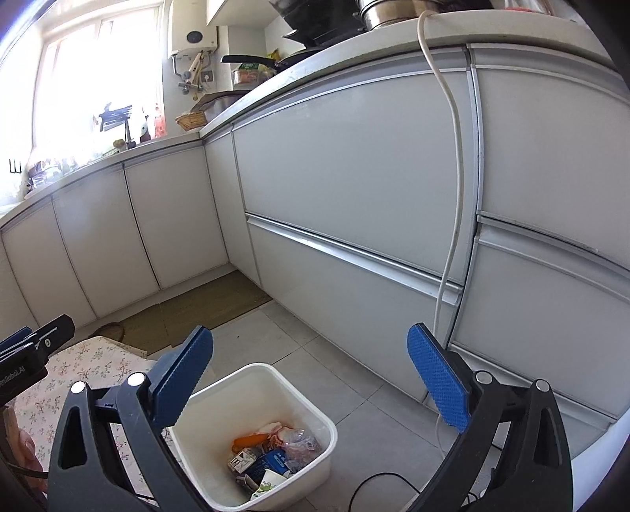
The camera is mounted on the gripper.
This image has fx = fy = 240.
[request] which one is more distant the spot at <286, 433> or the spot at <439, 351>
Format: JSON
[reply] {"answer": "spot at <286, 433>"}
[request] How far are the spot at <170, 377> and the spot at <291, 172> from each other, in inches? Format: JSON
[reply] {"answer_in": 20.8}
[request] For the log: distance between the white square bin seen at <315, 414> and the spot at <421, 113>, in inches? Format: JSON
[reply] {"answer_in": 17.6}
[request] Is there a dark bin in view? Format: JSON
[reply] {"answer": false}
